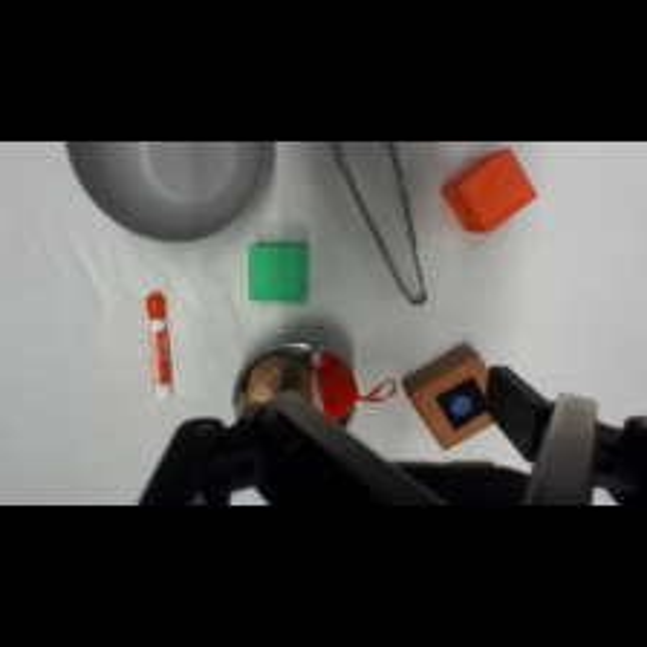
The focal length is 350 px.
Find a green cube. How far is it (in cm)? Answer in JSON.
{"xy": [278, 272], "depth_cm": 34.7}
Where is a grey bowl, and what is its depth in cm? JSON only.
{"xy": [177, 192], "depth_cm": 37.2}
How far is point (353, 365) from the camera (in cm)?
42.6
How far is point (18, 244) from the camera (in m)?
0.39
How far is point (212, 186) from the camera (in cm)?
37.1
